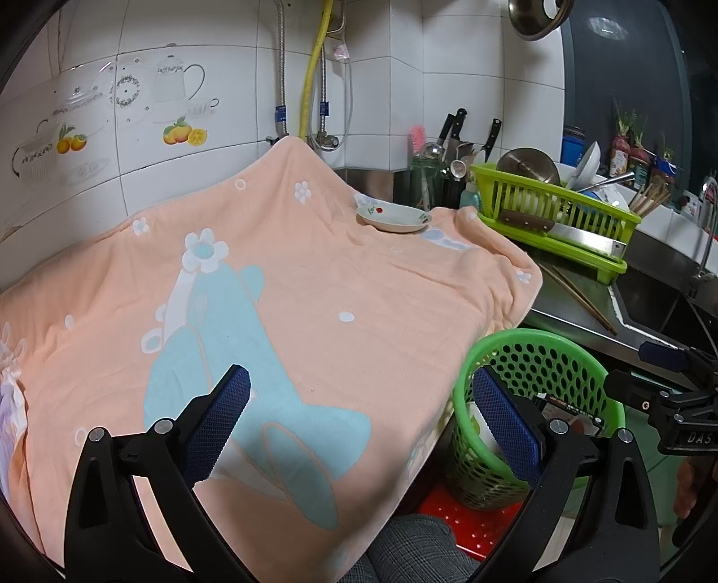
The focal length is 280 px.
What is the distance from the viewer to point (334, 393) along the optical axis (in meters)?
0.259

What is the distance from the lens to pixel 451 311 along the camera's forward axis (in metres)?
0.368

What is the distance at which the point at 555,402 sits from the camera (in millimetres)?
292

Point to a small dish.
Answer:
(394, 219)

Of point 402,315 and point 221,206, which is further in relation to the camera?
point 221,206

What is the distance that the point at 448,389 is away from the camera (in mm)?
273

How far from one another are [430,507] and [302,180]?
70.2 centimetres

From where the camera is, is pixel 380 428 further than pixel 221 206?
No

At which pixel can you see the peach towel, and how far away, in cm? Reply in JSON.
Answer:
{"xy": [278, 278], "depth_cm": 44.3}

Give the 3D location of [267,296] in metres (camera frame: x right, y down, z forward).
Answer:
(-0.141, 0.011, 0.398)

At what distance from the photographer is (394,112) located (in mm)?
665

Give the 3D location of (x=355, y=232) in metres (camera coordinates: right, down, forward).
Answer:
(-0.013, -0.120, 0.579)

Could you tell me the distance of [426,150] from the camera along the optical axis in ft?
2.279

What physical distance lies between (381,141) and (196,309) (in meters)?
0.652

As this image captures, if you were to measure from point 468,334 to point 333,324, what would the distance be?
0.567ft

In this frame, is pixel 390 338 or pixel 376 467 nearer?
pixel 376 467

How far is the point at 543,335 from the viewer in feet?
1.218

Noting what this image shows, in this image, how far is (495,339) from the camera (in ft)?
1.223

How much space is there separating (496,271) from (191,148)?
638 millimetres
